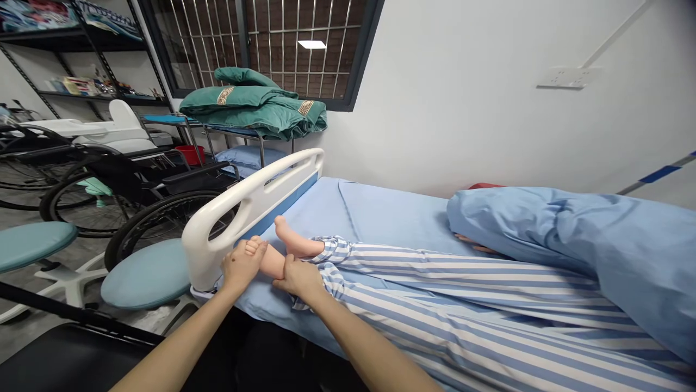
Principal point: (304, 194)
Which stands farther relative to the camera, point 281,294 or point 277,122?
point 277,122

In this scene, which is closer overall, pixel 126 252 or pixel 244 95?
pixel 126 252

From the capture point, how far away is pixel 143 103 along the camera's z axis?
1553 mm

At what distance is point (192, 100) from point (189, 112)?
0.477ft

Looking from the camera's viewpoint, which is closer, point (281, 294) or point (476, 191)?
point (281, 294)

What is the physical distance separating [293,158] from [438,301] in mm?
667

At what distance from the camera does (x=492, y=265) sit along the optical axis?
413 millimetres

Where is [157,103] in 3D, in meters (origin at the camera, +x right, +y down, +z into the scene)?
(-1.416, -1.169, 1.624)

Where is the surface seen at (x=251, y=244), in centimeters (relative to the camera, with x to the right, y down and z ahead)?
(-11.6, 14.1, 36.7)

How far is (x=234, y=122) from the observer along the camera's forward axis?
1.05m

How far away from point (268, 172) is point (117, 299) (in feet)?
1.98

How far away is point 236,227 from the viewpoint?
1.429 ft

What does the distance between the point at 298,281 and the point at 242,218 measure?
9.44 inches

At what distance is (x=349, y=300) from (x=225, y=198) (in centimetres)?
37.7

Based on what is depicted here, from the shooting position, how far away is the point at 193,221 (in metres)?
0.33

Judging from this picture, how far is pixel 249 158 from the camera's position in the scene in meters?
1.36

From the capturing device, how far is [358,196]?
0.86 m

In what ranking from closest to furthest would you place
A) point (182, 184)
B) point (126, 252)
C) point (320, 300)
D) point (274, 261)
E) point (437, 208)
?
1. point (320, 300)
2. point (274, 261)
3. point (126, 252)
4. point (437, 208)
5. point (182, 184)

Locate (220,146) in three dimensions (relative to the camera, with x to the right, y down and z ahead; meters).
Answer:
(-0.917, -0.709, 1.833)

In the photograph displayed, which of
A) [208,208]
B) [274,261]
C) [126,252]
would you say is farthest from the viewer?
[126,252]

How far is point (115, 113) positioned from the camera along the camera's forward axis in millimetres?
1072

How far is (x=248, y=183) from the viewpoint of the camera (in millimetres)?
419

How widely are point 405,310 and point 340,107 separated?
1396 millimetres
